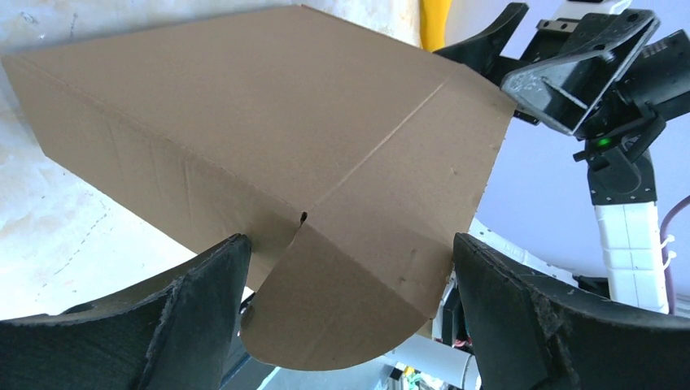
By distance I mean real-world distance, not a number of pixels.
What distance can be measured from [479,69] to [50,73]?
0.34 metres

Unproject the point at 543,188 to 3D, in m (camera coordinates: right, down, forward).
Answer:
(0.423, -0.014, 0.769)

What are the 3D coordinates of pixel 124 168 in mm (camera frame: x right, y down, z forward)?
(-116, -14, 180)

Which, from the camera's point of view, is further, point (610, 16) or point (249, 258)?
point (610, 16)

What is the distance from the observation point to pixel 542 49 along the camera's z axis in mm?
344

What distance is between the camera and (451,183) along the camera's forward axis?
18.0 cm

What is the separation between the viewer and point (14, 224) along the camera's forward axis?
0.21m

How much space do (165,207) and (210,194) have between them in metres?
0.04

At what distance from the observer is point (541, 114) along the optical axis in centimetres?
27.6

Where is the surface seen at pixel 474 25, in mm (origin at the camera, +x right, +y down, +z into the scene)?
(252, -344, 707)

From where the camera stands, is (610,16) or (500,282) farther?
(610,16)

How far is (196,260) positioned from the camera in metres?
0.11

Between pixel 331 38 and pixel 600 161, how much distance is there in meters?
0.30

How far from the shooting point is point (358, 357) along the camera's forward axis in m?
0.13

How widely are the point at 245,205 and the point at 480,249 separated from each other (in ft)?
0.30

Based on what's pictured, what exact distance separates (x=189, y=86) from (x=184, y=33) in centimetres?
8.2

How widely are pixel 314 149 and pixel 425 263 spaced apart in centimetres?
7.2

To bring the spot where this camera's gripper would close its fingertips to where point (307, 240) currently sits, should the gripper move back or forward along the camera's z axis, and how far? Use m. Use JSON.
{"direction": "back", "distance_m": 0.020}

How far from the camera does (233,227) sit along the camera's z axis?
156 mm

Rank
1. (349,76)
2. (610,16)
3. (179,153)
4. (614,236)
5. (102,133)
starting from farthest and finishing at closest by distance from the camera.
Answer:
(614,236) > (610,16) > (349,76) > (102,133) > (179,153)

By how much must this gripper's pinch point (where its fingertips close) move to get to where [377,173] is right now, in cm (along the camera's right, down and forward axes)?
(1.3, -2.9, 1.3)

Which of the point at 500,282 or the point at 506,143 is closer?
the point at 500,282

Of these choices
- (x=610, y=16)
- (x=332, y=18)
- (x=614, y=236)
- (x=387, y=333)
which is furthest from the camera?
(x=614, y=236)

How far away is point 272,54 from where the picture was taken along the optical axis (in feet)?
0.80

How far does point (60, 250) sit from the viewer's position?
235 mm

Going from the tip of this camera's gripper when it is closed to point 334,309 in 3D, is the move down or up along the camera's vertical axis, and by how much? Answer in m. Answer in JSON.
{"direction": "down", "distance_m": 0.023}

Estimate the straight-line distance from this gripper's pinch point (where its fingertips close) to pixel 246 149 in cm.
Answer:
6.1
